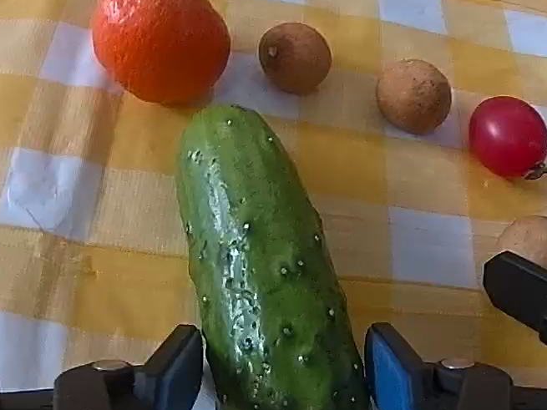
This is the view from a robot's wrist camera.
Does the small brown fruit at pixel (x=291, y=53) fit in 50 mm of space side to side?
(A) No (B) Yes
B
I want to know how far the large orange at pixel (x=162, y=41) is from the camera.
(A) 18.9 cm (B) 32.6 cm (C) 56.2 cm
A
